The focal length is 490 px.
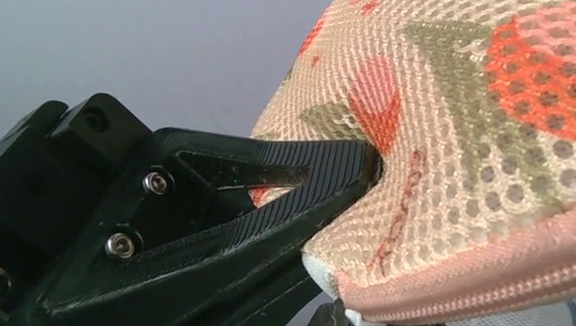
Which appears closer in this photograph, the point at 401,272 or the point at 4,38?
the point at 401,272

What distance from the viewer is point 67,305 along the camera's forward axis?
0.112m

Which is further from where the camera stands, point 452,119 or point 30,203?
point 30,203

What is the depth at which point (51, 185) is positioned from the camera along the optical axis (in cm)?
14.1

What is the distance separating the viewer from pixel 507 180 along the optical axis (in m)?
0.059

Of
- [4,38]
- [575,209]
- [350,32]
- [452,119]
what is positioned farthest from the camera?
[4,38]

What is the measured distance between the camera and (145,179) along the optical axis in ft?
0.456

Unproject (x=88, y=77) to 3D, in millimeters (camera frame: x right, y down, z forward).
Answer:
(-192, -84, 517)

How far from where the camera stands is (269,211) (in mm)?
111

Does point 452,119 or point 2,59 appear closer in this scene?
point 452,119

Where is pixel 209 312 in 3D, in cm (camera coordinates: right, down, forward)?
(-1.8, 3.5, 12.2)

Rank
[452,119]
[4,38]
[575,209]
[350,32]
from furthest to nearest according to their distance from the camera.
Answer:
[4,38] → [350,32] → [452,119] → [575,209]

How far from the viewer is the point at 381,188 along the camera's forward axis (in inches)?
3.72

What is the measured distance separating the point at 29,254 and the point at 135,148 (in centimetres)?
3.9

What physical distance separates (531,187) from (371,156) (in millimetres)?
52

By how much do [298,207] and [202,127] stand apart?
1.487 feet

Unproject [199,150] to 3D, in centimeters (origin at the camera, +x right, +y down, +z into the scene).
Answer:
(-2.4, -0.3, 14.1)

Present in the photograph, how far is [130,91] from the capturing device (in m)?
0.525

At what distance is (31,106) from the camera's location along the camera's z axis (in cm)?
52.4

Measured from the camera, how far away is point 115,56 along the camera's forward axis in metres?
0.511

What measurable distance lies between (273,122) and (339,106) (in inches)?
1.46

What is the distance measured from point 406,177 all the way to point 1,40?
51.9cm
